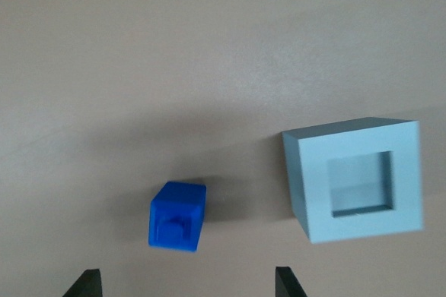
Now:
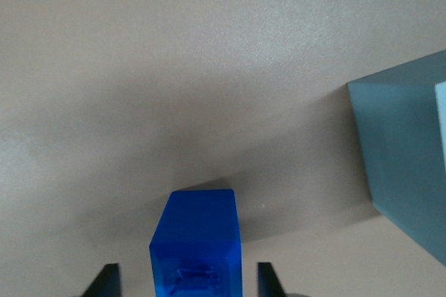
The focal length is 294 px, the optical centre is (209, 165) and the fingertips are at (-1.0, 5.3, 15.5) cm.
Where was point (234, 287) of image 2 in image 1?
[193, 233]
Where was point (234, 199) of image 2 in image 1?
[205, 190]
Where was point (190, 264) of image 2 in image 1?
[171, 215]
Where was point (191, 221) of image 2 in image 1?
[176, 195]
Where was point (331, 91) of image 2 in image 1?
[272, 135]
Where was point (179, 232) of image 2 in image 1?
[168, 198]
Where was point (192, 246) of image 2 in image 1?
[174, 205]
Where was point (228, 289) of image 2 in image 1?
[189, 233]
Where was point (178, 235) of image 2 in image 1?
[168, 199]
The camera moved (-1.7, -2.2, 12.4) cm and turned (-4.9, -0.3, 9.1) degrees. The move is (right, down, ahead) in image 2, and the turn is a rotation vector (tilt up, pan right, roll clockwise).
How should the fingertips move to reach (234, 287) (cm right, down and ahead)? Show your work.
Same point in image 1: (193, 233)
Lens distortion: small
Without the rotation = (193, 233) rotated by (4.9, 0.3, -9.1) degrees = (204, 209)
Shift in y = 209 - 287 = -78 px
Pixels from centre = 209 - 165 = 44 px
Depth = (focal length * move down - pixels from centre * move ahead) / shift = (294 * (-2.2) - 44 * 12.4) / (-78) = (-646.8 - 545.6) / (-78) = -1192.4 / (-78) = 15.3 cm
Right of the camera = (x - centre x) * depth / focal length = (234 - 209) * 15.3 / 294 = 1.3 cm
Down from the camera = (y - centre y) * depth / focal length = (287 - 165) * 15.3 / 294 = 6.3 cm
Offset = (right, down, depth) - fingertips = (1.3, 6.3, 15.3) - (-1.0, 5.3, 15.5) = (2.3, 1.0, -0.2) cm
Between the fingers? maybe
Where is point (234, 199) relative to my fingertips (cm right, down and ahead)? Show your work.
Same point in image 1: (205, 190)
Lens distortion: small
Without the rotation = (205, 190) rotated by (4.9, 0.3, -9.1) degrees = (209, 165)
Shift in y = 165 - 199 = -34 px
Pixels from centre = 165 - 165 = 0 px
Depth = (focal length * move down - pixels from centre * move ahead) / shift = (294 * (-2.2) - 0 * 12.4) / (-34) = (-646.8 - 0) / (-34) = -646.8 / (-34) = 19.0 cm
Right of the camera = (x - centre x) * depth / focal length = (234 - 209) * 19.0 / 294 = 1.6 cm
Down from the camera = (y - centre y) * depth / focal length = (199 - 165) * 19.0 / 294 = 2.2 cm
Offset = (right, down, depth) - fingertips = (1.6, 2.2, 19.0) - (-1.0, 5.3, 15.5) = (2.6, -3.1, 3.5) cm
Between the fingers? no
